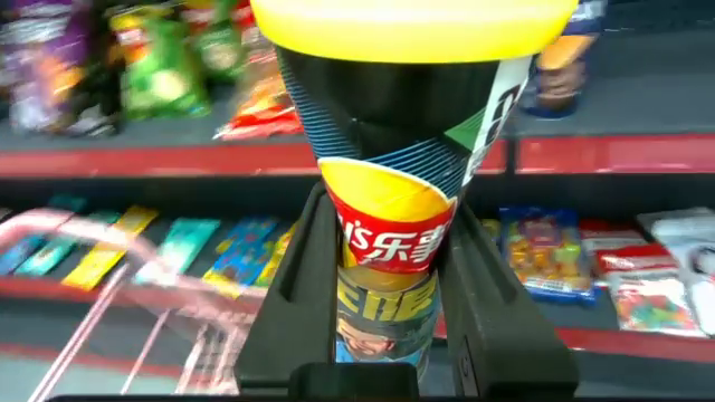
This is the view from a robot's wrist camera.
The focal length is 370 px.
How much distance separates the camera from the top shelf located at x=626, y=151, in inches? ~15.9 in
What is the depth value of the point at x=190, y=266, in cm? ~95.8 cm
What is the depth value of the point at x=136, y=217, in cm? ~110.1 cm
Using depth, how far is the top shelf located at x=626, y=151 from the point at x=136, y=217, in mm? ~1198 mm
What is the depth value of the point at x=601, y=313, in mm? ~679 mm
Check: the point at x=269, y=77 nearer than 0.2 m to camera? no
